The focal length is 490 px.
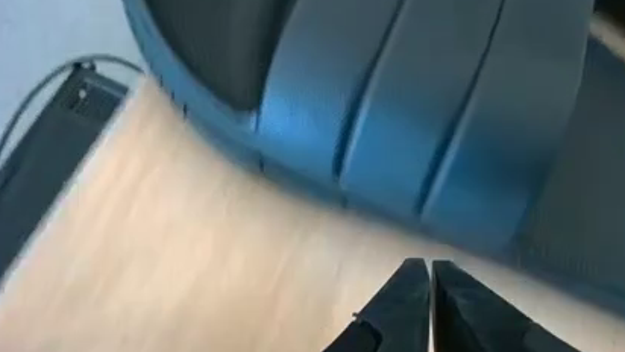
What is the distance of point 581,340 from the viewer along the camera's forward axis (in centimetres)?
16.5

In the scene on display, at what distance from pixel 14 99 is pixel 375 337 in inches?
45.31

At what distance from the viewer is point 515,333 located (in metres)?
0.07

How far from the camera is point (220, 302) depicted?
0.478 feet

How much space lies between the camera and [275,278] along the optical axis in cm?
15.1

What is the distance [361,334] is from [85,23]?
120.9 centimetres

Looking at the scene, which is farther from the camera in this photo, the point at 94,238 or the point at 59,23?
the point at 59,23

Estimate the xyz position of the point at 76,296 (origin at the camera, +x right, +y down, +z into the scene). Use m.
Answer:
(-0.061, 0.032, 0.137)

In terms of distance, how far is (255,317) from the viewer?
0.15m

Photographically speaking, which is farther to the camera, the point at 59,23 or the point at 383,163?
the point at 59,23

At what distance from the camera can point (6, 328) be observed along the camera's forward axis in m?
0.13

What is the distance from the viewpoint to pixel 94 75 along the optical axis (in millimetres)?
657

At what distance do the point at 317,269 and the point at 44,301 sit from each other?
72 millimetres

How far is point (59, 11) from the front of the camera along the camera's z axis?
1124mm

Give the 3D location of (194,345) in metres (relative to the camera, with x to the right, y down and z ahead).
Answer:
(-0.032, 0.047, 0.141)

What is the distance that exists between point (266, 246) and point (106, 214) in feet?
0.14

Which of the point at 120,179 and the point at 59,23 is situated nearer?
the point at 120,179

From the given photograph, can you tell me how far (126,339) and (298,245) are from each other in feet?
0.17

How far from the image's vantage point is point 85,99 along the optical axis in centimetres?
64.7

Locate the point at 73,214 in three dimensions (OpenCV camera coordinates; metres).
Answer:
(-0.063, 0.011, 0.142)
